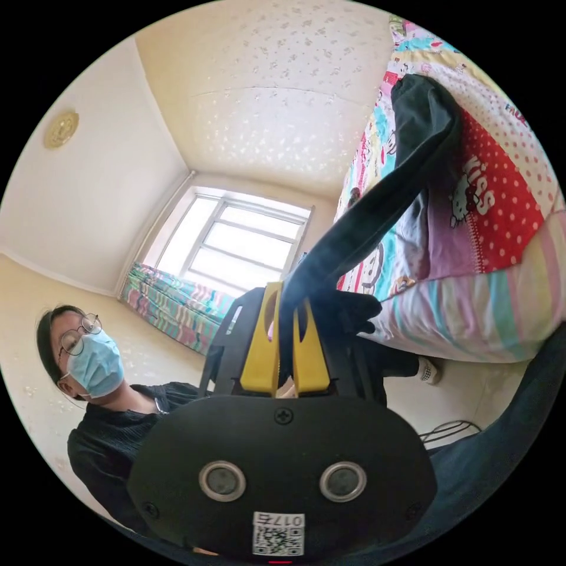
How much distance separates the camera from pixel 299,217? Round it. Seen from the camera, pixel 299,217 lies at a depth of 7 ft.
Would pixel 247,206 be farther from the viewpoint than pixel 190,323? yes
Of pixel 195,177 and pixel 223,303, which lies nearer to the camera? Comparing pixel 195,177 and pixel 223,303, the smaller distance from the camera belongs to pixel 223,303.
